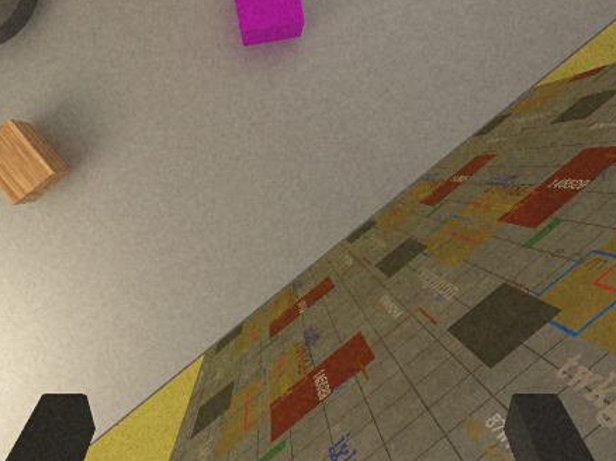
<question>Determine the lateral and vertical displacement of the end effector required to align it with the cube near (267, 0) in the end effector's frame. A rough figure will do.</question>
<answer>Left: 0.02 m, then up: 0.01 m</answer>
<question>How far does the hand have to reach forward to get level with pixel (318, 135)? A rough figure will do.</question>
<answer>Approx. 0.32 m</answer>
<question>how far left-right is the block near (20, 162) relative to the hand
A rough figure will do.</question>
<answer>Left: 0.19 m</answer>
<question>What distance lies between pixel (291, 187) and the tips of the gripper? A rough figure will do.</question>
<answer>Approx. 0.33 m</answer>
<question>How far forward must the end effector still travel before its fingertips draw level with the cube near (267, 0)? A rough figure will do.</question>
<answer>Approx. 0.32 m</answer>
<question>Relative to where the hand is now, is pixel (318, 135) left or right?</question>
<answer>Right</answer>
